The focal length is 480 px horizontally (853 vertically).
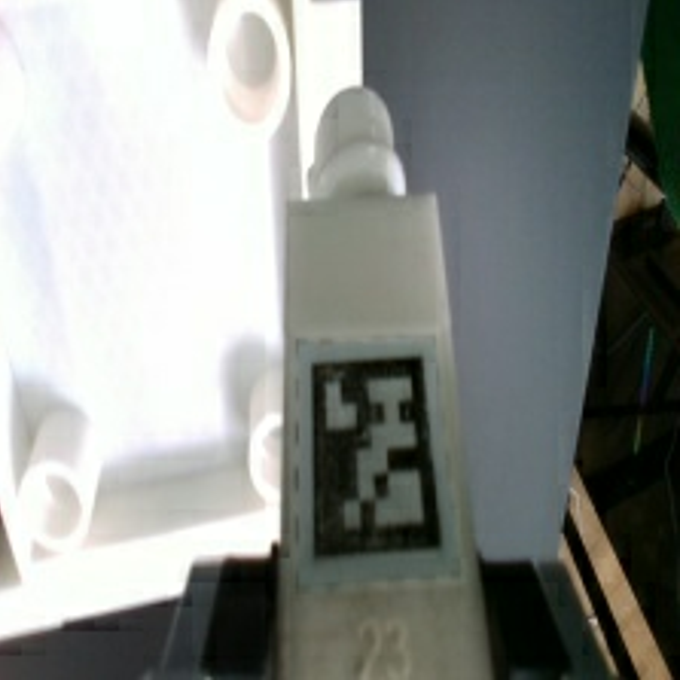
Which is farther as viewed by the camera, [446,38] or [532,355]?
[532,355]

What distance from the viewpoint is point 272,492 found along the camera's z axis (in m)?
0.257

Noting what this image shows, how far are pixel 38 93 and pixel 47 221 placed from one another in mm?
34

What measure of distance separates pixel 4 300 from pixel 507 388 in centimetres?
27.7

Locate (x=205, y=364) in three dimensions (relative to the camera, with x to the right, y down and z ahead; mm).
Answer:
(-73, 7, 262)

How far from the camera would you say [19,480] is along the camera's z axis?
247 mm

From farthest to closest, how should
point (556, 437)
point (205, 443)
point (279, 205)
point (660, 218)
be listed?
point (660, 218), point (556, 437), point (205, 443), point (279, 205)

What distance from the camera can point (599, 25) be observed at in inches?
9.40

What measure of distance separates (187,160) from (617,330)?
3.661 ft

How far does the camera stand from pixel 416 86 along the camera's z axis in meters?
0.236

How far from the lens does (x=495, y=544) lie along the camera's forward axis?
1.116 feet

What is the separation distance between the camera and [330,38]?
20.3 cm

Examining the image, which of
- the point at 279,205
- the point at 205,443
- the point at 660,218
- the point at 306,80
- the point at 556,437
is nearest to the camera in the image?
the point at 306,80

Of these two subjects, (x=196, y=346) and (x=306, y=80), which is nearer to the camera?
(x=306, y=80)

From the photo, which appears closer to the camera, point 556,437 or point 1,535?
point 1,535

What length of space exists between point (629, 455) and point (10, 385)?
1322 millimetres

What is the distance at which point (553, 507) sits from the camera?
337 mm

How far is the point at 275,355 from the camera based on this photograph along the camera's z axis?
0.876ft

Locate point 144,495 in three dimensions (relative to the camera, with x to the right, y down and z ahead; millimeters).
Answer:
(-109, 49, 272)

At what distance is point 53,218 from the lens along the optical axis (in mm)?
228

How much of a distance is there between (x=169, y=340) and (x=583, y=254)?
0.234 meters

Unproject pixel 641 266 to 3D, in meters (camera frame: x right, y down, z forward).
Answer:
(0.652, -0.089, 1.040)

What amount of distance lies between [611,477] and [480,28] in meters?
1.205
